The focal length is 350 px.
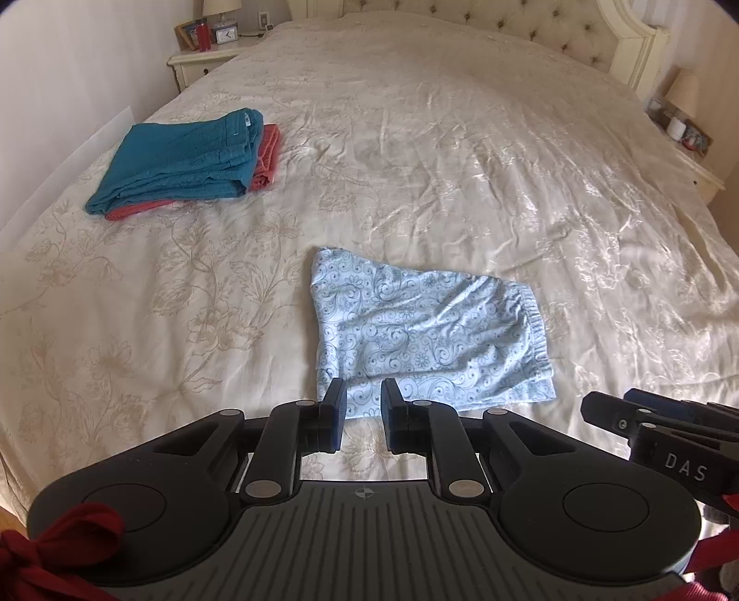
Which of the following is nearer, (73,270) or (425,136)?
(73,270)

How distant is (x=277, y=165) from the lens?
0.551 meters

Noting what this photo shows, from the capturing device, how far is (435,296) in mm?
397

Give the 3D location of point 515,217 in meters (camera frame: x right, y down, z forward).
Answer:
(0.245, -0.150, 0.506)

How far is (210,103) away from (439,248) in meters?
0.667

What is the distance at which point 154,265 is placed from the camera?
42.0 cm

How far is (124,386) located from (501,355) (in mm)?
433

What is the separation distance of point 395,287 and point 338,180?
0.225m

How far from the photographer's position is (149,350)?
0.358 meters

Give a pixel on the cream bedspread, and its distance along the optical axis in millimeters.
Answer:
(415,162), 567 millimeters

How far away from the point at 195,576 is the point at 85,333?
46.8 centimetres

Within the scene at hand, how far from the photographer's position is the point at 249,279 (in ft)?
1.351

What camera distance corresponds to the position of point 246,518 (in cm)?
5.2

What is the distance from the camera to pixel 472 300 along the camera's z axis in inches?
15.39

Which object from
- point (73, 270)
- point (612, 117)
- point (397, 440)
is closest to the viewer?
point (397, 440)

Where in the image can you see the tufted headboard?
[554, 33]

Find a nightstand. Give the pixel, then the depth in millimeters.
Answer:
(208, 60), 1211 millimeters

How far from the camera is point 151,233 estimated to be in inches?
17.97

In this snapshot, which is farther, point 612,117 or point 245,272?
point 612,117

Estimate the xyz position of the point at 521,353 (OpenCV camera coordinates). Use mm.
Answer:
(176, 49, 355)
